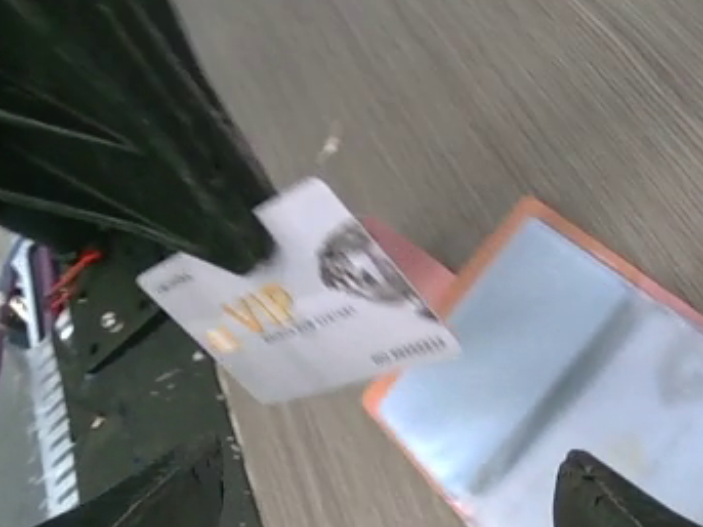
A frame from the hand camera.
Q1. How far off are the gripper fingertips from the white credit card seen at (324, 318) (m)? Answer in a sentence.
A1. The gap from the gripper tips to the white credit card seen at (324, 318) is around 0.061m.

